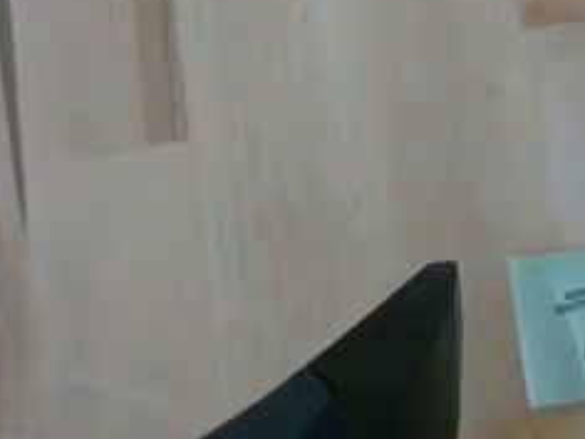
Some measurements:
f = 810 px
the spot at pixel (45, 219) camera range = 22cm
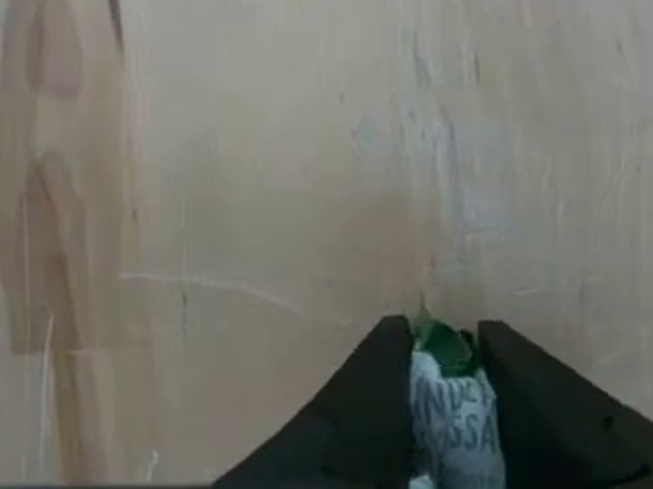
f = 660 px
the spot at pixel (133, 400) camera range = 11cm
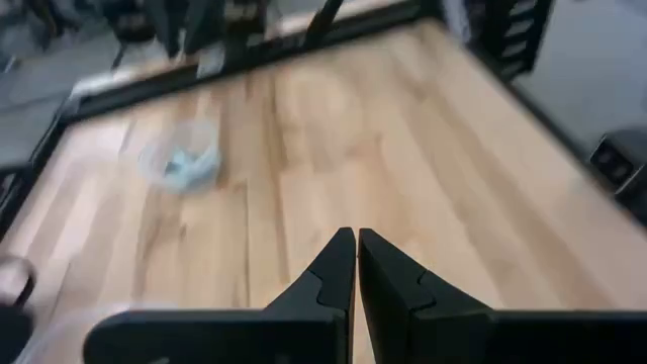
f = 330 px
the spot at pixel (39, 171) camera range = 54cm
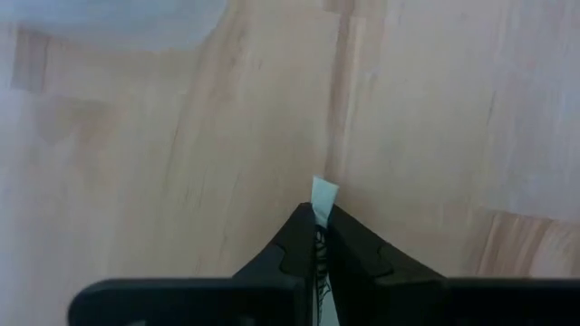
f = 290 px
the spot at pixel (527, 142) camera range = 10cm
